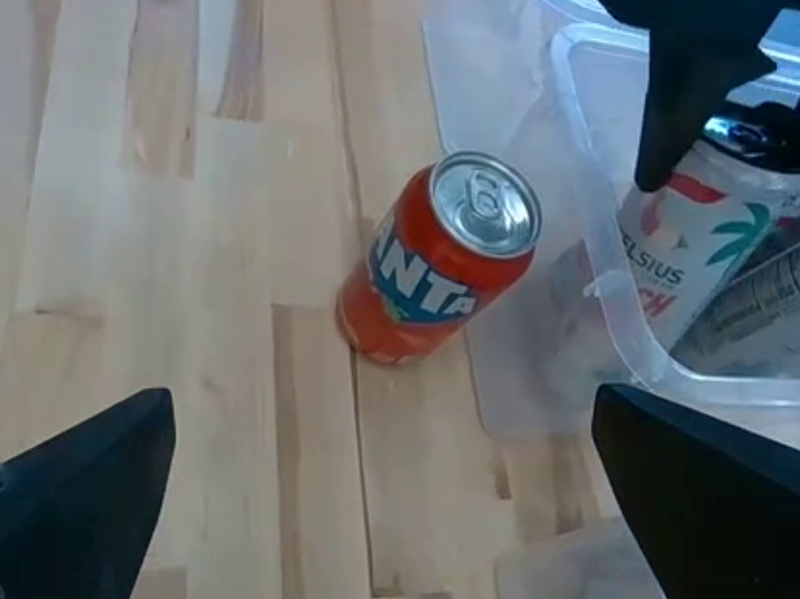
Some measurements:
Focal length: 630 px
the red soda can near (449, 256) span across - 0.06 metres
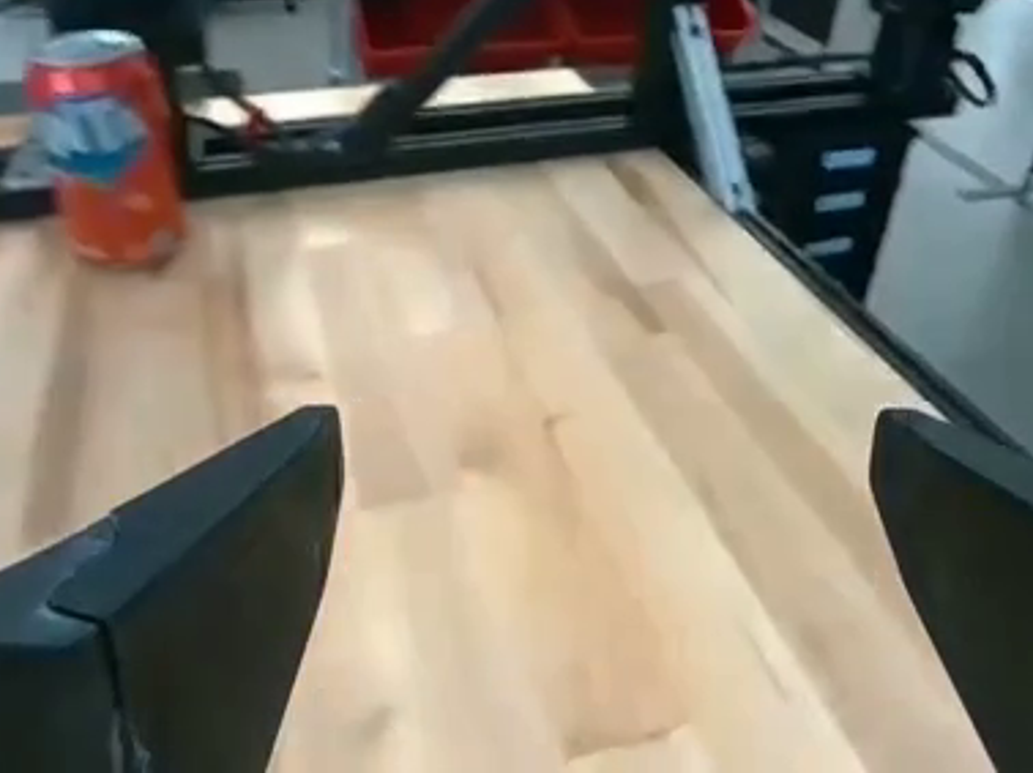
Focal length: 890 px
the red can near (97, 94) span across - 0.06 metres
